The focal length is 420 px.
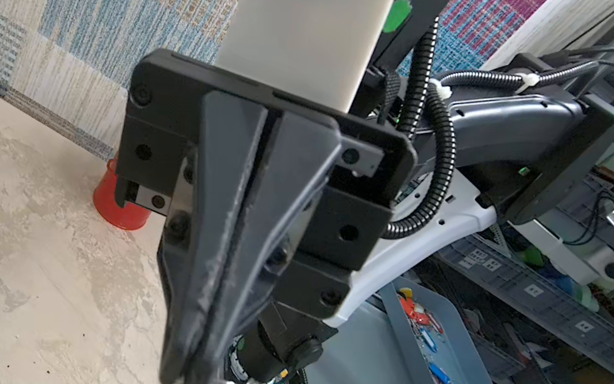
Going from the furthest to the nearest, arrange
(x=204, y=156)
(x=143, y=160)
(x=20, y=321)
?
1. (x=20, y=321)
2. (x=143, y=160)
3. (x=204, y=156)

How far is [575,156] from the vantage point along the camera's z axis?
424 millimetres

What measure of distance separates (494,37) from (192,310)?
72.9 cm

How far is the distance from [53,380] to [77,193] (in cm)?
27.4

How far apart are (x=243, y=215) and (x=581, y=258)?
827 millimetres

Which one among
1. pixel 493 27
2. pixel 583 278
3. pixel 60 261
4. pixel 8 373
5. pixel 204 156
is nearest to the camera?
pixel 204 156

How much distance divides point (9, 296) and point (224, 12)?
47.6 centimetres

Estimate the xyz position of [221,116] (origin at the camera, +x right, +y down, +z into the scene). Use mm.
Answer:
(-27, -22, 127)

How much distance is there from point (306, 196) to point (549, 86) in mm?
371

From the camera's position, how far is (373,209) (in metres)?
0.168

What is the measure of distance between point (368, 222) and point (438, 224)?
0.315 m

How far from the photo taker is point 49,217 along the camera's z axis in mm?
480

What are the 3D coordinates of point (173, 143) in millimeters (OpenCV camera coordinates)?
(-51, -18, 154)

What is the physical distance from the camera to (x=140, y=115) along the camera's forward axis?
13.9 cm

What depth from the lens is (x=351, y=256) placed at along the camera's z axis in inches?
6.83

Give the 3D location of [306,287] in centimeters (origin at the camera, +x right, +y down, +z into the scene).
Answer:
(-0.2, 3.4, 16.8)

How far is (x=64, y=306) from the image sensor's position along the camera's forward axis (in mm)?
416

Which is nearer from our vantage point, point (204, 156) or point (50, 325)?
point (204, 156)

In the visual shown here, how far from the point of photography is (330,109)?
15.6 cm

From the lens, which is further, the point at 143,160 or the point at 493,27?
the point at 493,27

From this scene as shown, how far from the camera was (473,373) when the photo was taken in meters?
0.957

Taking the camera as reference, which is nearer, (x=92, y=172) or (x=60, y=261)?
(x=60, y=261)

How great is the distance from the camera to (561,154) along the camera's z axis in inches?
16.86
